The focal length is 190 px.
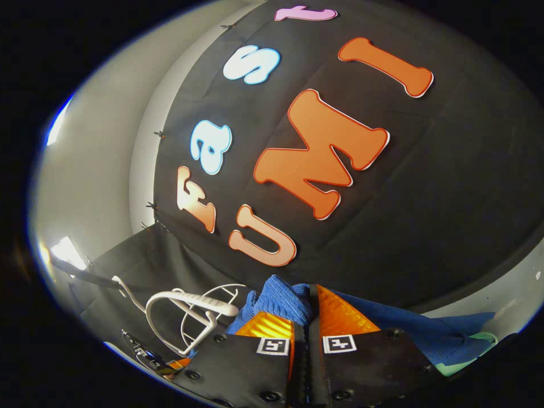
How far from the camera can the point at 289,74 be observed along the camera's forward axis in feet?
1.491

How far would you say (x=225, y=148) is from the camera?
666mm

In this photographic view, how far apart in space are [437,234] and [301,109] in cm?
67.5

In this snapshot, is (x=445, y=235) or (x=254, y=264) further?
(x=254, y=264)

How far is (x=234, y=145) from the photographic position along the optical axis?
64.0 centimetres

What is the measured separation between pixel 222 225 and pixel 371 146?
2.206ft

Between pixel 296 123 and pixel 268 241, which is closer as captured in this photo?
pixel 296 123

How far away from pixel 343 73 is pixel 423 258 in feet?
2.635

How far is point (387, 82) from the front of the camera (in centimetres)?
32.3

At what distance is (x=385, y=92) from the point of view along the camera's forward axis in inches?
13.46

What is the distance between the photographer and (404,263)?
53.7cm

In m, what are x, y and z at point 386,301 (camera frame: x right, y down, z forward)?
(0.532, 0.541, 0.632)

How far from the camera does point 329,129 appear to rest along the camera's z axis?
1.538 feet

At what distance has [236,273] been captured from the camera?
83.9 centimetres

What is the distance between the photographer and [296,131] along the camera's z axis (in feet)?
1.688

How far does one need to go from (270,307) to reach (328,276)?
2.228 ft

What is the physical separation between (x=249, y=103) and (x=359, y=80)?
38.0 centimetres

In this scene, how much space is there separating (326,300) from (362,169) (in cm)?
46.6

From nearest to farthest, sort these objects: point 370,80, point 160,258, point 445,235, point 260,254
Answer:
point 370,80
point 445,235
point 260,254
point 160,258

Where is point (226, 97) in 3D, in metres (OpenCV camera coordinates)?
(-0.202, -0.477, 0.600)

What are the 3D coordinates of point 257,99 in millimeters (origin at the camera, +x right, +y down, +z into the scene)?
(-67, -412, 541)

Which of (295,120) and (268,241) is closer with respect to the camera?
(295,120)

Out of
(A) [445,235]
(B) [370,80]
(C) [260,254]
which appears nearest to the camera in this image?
(B) [370,80]
